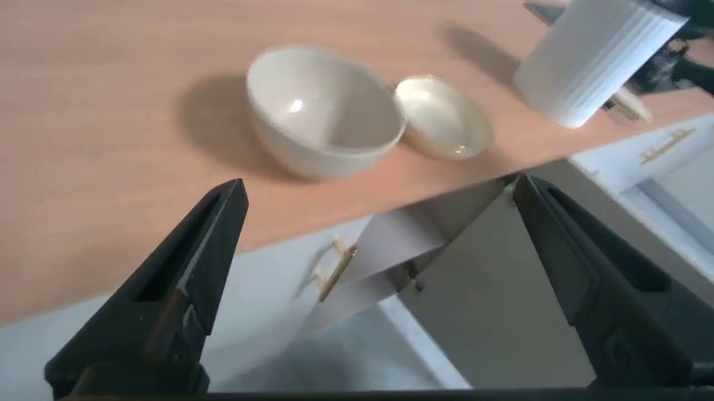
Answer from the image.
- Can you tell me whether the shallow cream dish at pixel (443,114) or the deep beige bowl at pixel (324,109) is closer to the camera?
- The deep beige bowl
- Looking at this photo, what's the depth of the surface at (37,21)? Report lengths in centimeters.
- 32.4 cm
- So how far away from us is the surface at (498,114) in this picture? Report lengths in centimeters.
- 53.3 cm
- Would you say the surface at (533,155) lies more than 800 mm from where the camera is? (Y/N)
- N
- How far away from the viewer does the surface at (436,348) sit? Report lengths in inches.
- 44.4 in
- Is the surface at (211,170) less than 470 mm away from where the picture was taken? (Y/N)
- Y
